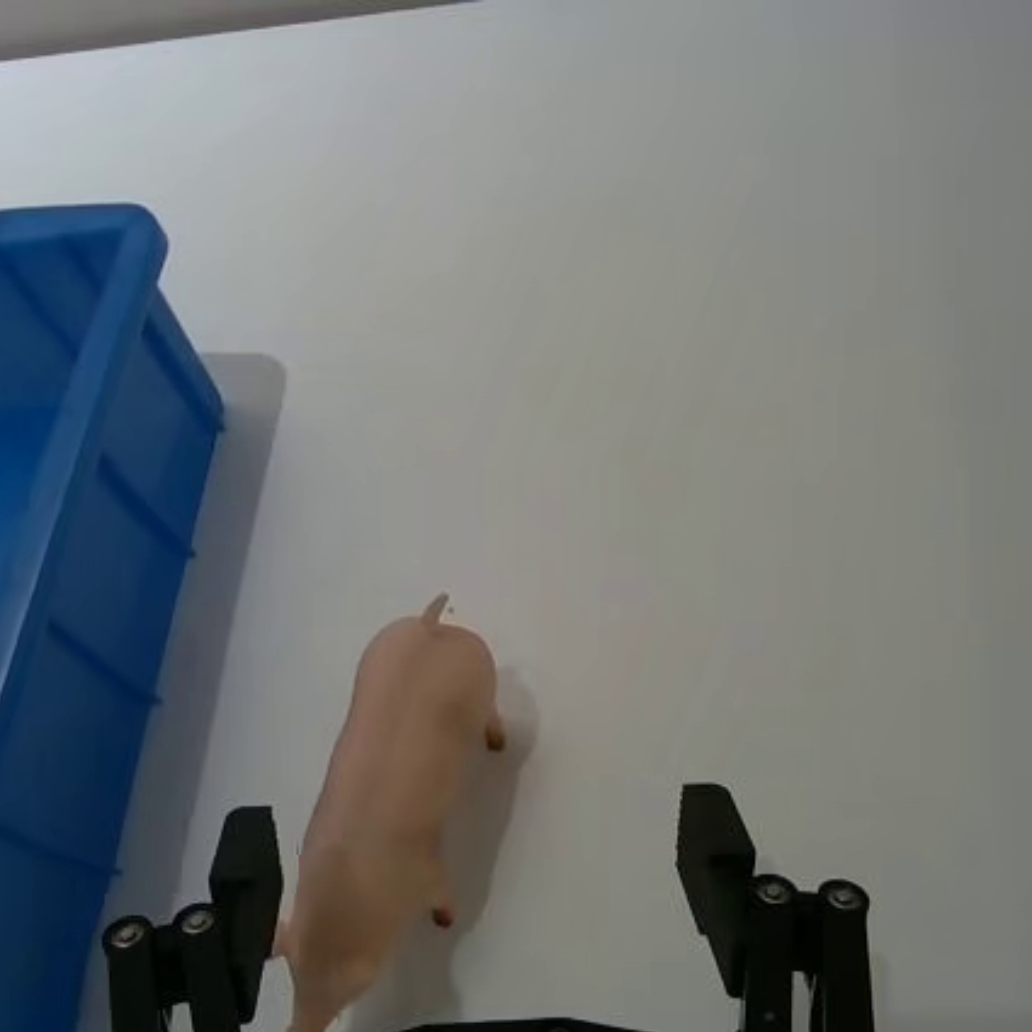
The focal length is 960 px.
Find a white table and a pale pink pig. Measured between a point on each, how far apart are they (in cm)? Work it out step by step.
White table: at (843, 365), depth ≈ 28.3 cm
Pale pink pig: at (394, 804), depth ≈ 19.7 cm
Difference across the image ≈ 17.0 cm
Depth difference = 28.3 − 19.7 = 8.6 cm
Straight-line distance = √(difference across the image² + depth difference²) = √(17.0² + 8.6²) = 19.1 cm
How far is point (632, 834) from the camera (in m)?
0.23
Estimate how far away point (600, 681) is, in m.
0.25
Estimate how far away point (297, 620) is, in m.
0.28
